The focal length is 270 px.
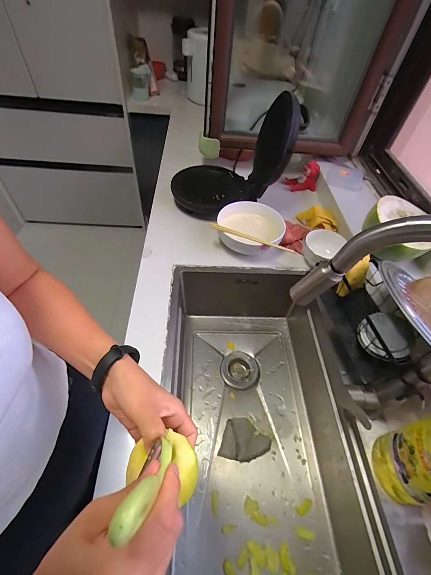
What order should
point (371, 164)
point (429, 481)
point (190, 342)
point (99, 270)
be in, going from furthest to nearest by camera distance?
point (99, 270) → point (371, 164) → point (190, 342) → point (429, 481)

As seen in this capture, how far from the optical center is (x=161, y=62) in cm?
191.1

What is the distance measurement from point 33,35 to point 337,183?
1.56 metres

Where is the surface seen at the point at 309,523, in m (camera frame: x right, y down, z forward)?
(0.207, 0.518, 0.600)

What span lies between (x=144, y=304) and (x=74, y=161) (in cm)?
171.0

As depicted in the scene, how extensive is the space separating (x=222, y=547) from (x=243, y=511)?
75 mm

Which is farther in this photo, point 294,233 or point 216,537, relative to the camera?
point 294,233

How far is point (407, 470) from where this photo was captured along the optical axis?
414 millimetres

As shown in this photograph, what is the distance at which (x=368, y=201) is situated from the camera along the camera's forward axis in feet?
3.11

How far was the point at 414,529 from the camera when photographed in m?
0.53

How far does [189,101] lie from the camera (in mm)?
1697

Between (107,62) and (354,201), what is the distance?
1.39m

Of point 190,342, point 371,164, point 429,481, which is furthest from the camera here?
point 371,164

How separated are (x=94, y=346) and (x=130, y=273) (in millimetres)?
2025

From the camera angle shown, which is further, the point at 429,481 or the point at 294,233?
the point at 294,233

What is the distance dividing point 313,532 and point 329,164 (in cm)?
115.1

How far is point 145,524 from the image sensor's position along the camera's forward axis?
0.584ft

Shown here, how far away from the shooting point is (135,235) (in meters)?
2.20

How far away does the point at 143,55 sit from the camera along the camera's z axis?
1.55 m

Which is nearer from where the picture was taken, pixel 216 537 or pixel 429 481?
pixel 429 481

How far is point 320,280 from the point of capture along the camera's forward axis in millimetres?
378

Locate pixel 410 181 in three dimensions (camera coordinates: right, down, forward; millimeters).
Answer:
(632, -341, 885)

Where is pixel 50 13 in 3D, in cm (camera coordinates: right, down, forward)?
(-75.1, -125.0, 124.7)
